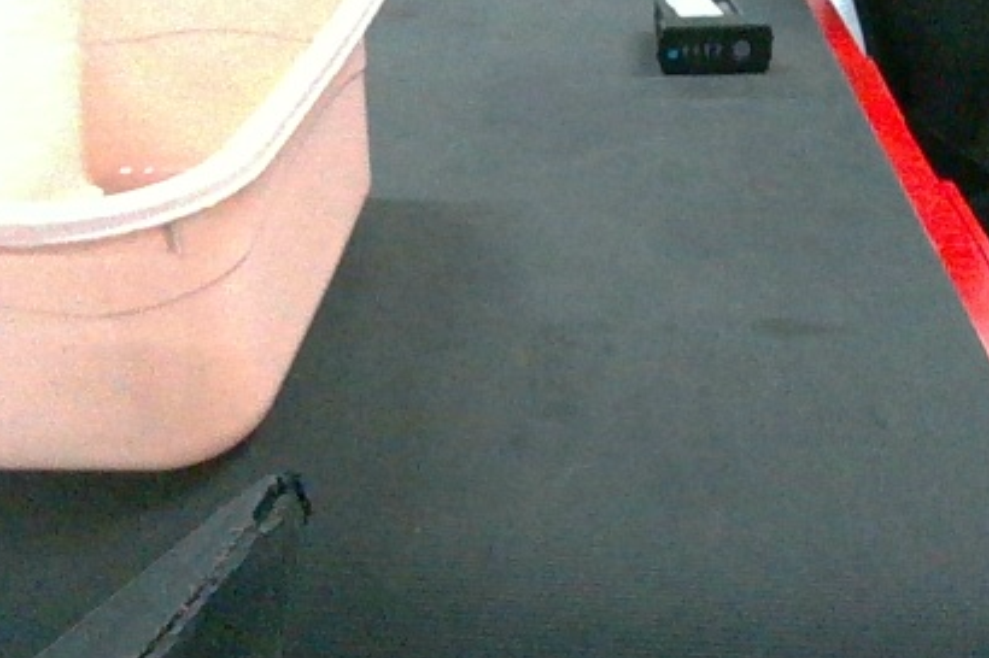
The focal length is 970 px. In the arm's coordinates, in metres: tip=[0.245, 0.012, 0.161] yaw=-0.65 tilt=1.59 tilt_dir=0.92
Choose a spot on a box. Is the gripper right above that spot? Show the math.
Box: at (80, 314)
Going straight down, the gripper lands: below the image
Error right in the image ≈ -0.195 m
Error up in the image ≈ 0.216 m
Image right, in the arm's axes = (cos(yaw), sin(yaw)) = (cos(-0.65), sin(-0.65)) = (0.796, -0.605)
Image up, in the arm's axes = (-sin(yaw), cos(yaw)) = (0.605, 0.796)
Move = error right × image right + error up × image up = -0.195 × (0.796, -0.605) + 0.216 × (0.605, 0.796) = (-0.025, 0.290) m
New position = tip + move = (0.245, 0.012) + (-0.025, 0.290) = (0.220, 0.302) m
Length of the move = √((-0.025)² + 0.290²) = 0.291 m
Lined up (within 0.02 m)? 0.291 ≥ 0.02, so no
